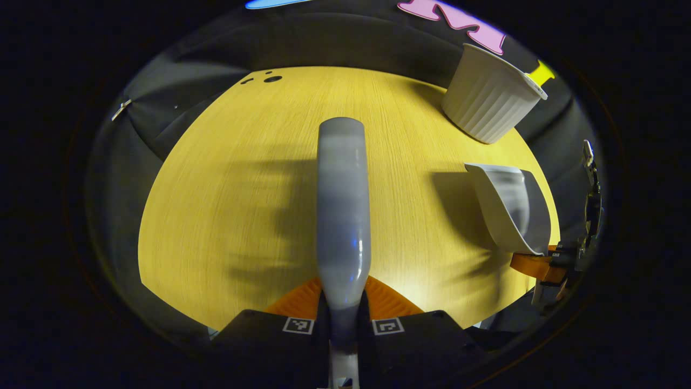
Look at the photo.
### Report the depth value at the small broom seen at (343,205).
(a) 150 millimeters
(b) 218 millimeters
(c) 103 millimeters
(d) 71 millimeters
(c)

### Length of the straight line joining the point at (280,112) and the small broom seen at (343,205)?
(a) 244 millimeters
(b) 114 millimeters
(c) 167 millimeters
(a)

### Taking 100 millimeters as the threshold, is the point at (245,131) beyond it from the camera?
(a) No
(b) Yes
(b)

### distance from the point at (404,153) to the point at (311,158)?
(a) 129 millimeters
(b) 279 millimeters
(a)

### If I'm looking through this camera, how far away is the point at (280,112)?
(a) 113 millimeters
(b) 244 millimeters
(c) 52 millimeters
(b)

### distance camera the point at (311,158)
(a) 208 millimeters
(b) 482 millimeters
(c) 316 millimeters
(a)

